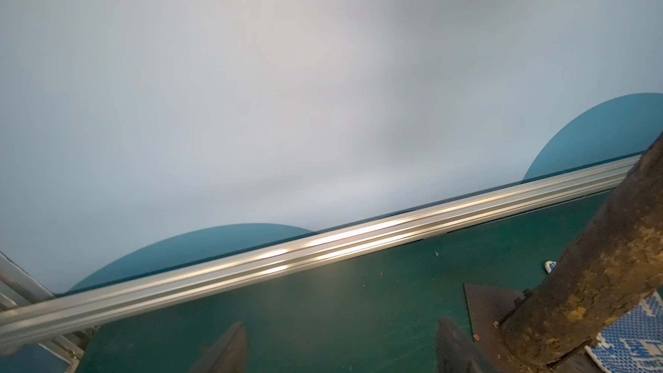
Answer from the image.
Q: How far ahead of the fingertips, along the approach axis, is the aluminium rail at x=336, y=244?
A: 219 millimetres
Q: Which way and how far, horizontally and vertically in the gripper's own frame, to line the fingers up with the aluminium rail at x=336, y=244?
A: left: 6 millimetres, down: 149 millimetres
